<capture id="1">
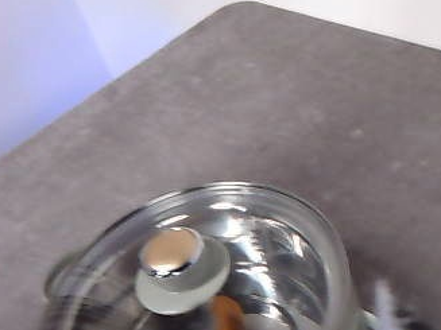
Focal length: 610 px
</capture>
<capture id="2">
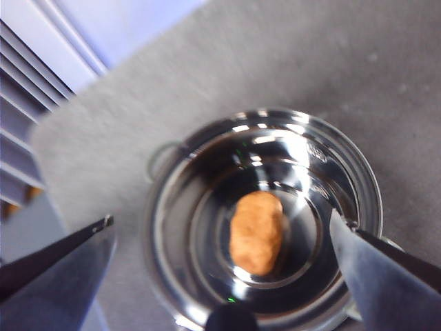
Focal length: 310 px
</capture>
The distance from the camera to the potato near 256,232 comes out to 32.5 centimetres.
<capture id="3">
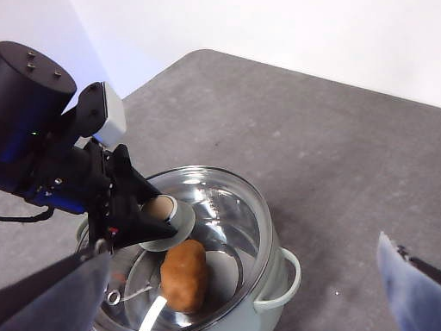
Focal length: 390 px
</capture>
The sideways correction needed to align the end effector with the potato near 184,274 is 7.3 centimetres left.
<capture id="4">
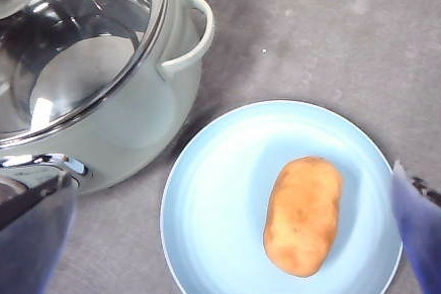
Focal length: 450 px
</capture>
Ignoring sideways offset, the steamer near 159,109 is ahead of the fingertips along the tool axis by 23.3 centimetres.
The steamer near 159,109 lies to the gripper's left.
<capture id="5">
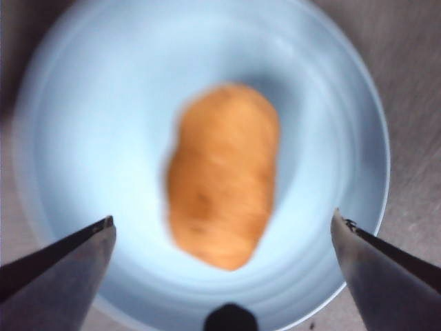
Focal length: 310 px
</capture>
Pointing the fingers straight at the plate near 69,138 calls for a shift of 9.4 centimetres left and 1.9 centimetres up.
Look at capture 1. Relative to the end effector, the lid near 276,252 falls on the left.
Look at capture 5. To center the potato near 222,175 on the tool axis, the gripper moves 0.1 centimetres left and 1.6 centimetres up.
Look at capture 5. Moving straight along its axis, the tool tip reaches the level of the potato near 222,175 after 1.7 centimetres.
